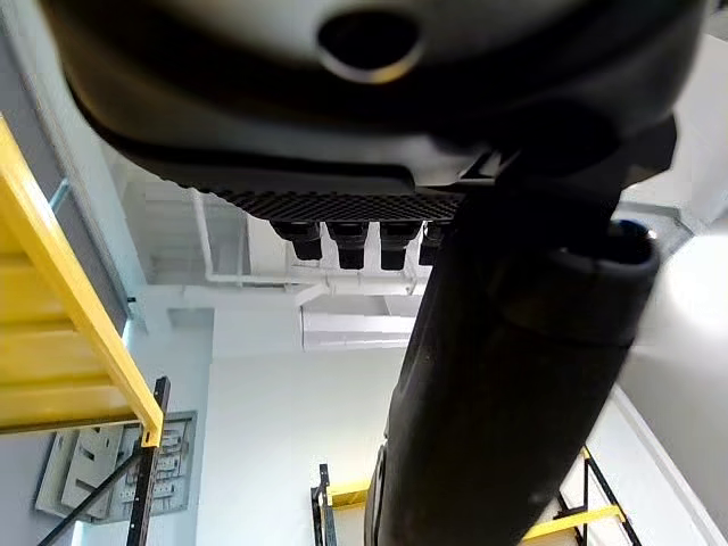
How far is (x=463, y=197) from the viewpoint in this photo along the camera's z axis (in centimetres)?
6.6

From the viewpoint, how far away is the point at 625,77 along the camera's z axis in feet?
0.141

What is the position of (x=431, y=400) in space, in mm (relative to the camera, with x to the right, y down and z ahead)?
(10, 21, 65)

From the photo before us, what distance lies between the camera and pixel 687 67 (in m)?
0.046

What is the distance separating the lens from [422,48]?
46 mm

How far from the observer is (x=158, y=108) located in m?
0.051

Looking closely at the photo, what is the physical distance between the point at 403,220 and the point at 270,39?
0.052 meters

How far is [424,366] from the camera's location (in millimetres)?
69

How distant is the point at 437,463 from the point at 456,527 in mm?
17

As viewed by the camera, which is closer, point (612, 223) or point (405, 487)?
point (612, 223)

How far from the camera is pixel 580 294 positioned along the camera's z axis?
48 mm

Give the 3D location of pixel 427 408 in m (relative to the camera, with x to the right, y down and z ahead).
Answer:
(0.009, 0.023, 0.066)

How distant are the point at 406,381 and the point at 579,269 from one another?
0.045 metres

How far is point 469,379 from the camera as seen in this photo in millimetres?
59

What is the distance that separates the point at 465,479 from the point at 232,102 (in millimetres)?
75

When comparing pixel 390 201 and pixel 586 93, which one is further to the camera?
pixel 390 201

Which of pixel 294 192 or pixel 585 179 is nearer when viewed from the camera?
pixel 585 179

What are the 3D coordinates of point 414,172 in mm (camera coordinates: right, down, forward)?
(6, -20, 61)

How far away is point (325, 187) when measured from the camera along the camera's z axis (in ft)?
0.213

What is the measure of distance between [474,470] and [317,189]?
0.197ft
